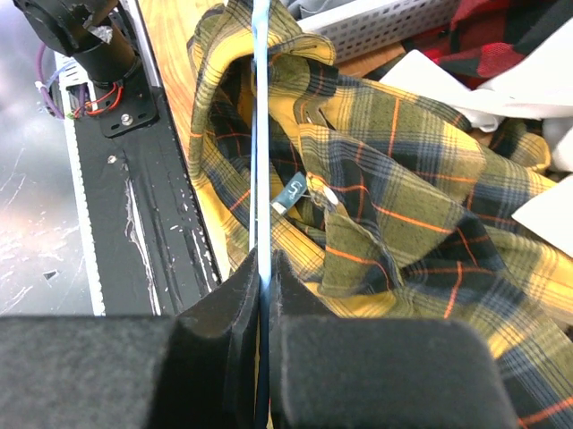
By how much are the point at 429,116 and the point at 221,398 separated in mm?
276

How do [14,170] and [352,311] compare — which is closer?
[352,311]

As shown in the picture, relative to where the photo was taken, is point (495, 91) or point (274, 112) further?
point (495, 91)

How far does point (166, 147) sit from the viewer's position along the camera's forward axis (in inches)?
15.84

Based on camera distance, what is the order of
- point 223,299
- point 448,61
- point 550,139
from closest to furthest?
point 223,299 < point 550,139 < point 448,61

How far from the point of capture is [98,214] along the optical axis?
382 mm

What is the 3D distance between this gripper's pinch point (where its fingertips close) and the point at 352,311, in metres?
0.113

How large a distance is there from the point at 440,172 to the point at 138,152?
0.324 metres

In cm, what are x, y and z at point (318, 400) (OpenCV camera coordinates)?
(0.3, 1.6, 3.0)

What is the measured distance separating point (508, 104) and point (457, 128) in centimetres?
3.9

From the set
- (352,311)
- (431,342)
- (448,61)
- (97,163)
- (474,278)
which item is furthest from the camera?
(97,163)

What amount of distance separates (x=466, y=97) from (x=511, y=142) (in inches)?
2.38

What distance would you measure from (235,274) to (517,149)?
0.953 ft

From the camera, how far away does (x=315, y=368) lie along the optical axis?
0.103 feet

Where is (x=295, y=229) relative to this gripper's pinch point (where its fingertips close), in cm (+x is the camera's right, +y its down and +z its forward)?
(1.6, -0.5, 14.7)

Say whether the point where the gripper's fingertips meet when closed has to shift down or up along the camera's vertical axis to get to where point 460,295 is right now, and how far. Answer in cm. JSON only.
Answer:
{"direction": "down", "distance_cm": 3.1}

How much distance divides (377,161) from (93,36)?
33.0cm

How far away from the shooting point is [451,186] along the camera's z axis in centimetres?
26.9

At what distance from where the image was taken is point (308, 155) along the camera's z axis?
0.232 m

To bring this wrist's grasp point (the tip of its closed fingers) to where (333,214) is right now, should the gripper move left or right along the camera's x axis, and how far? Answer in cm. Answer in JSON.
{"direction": "right", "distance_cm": 3.6}

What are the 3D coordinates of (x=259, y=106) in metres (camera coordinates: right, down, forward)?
(-0.009, -0.038, 0.125)

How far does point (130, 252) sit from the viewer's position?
0.362m

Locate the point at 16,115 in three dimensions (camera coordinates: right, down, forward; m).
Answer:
(-0.352, -0.127, 0.454)

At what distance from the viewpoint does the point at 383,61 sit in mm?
394

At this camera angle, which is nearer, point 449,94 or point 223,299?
point 223,299

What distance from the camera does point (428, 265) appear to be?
0.757ft

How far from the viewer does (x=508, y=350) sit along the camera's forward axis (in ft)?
0.645
